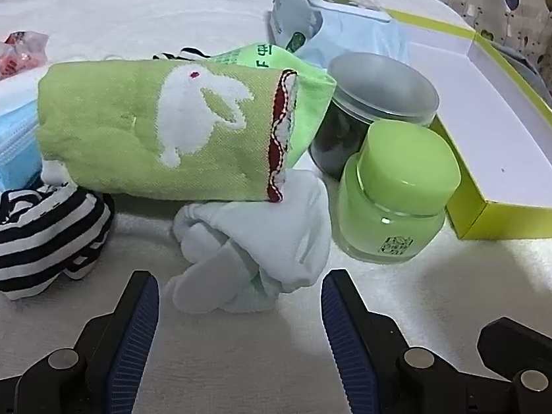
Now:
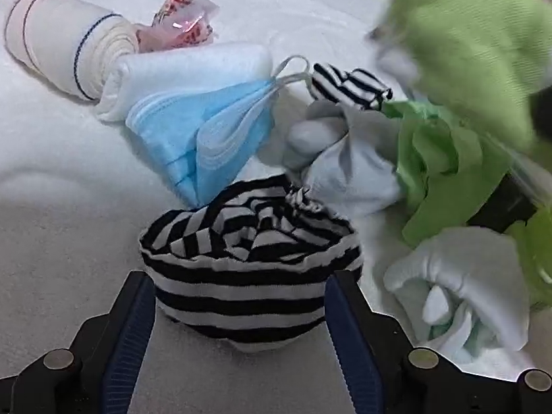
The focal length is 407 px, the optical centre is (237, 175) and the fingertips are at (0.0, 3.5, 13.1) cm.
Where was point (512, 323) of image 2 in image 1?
[284, 255]
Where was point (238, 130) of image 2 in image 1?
[29, 131]
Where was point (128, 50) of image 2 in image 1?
out of view
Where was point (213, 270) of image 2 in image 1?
out of view
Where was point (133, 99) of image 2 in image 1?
out of view
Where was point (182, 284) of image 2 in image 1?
out of view
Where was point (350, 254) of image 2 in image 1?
[59, 206]
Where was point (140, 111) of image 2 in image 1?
out of view
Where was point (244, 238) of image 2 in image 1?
out of view
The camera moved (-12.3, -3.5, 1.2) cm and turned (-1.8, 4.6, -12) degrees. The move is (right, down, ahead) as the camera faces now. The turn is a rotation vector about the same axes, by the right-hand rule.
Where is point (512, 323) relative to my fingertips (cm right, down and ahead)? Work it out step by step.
Same point in image 1: (284, 255)
Lens distortion: too large to triangulate
Depth by eye ≈ 13.8 cm
Right of the camera ≈ 11.9 cm
Down from the camera ≈ 6.4 cm
From the fingertips = (right, down, depth) - fingertips = (11.9, 6.4, 13.8) - (0.0, 3.5, 13.1) = (11.9, 2.9, 0.7) cm
If I closed now, would that point be between the fingertips? no
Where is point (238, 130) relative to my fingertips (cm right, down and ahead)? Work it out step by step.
Same point in image 1: (29, 131)
Lens distortion: too large to triangulate
Depth by eye ≈ 18.2 cm
Right of the camera = (x - centre x) * depth / focal length = (238 - 237) * 18.2 / 407 = 0.0 cm
Down from the camera = (y - centre y) * depth / focal length = (130 - 175) * 18.2 / 407 = -2.0 cm
From the fingertips = (right, down, depth) - fingertips = (0.0, -2.0, 18.2) - (0.0, 3.5, 13.1) = (0.0, -5.5, 5.1) cm
If I closed now, would that point be between the fingertips? no
